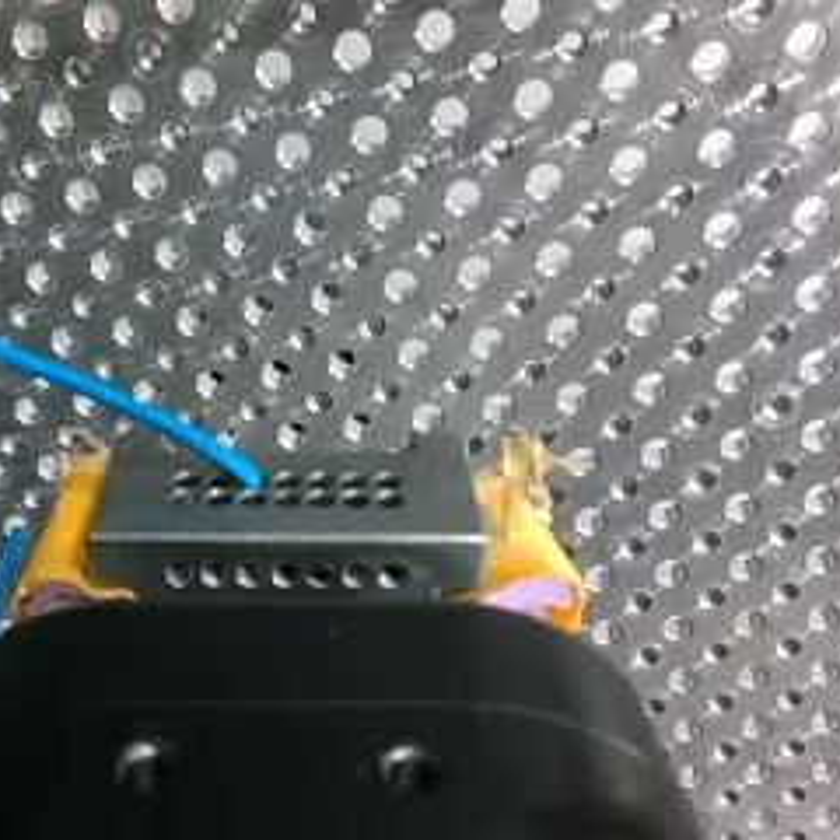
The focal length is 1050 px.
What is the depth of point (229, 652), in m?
0.08
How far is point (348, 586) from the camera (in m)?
0.12
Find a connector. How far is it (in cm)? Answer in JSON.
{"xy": [274, 561], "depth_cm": 11.7}
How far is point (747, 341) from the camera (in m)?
0.27
